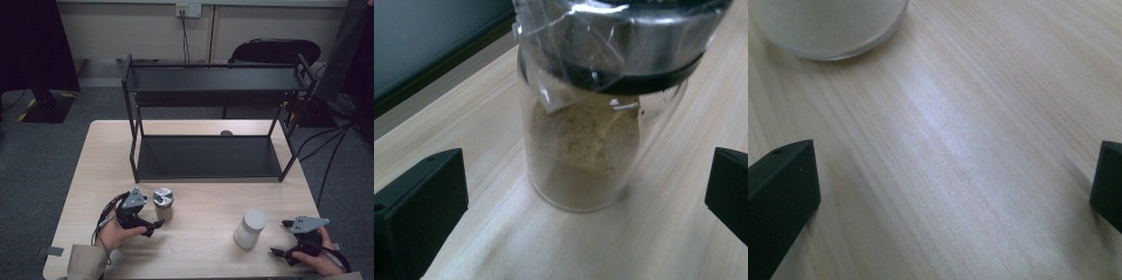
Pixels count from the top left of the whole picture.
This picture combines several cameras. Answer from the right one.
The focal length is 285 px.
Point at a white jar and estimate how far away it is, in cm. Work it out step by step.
Position in the image: (824, 15)
Edges: (754, 18), (903, 18)
Span in the image = 903 − 754 = 149 px
Actual span ≈ 8.2 cm
Distance from the camera = focal length × actual span / span in the image = 285 × 8.2 / 149 = 15.7 cm
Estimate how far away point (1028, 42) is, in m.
0.19
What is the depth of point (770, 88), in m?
0.17
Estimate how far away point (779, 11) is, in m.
0.14
